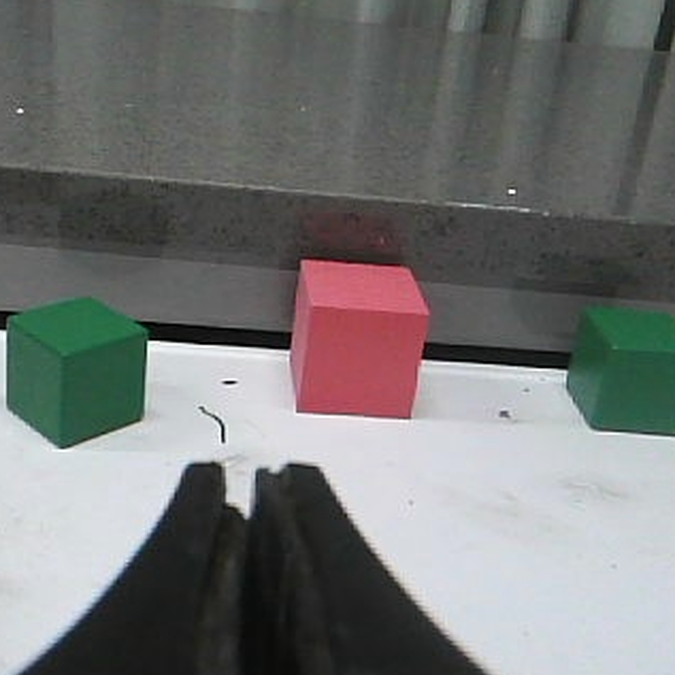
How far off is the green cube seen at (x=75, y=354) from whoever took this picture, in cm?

46.2

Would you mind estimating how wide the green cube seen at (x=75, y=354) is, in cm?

6.3

